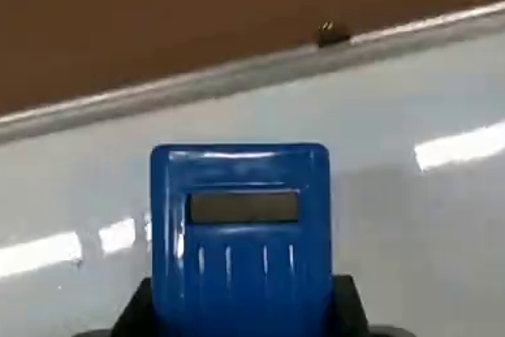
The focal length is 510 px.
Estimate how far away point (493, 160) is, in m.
0.231
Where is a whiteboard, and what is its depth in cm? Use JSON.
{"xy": [486, 180], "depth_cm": 23.0}
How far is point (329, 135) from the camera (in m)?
0.250
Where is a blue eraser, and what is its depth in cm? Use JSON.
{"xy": [237, 232], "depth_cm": 12.9}
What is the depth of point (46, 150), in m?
0.268
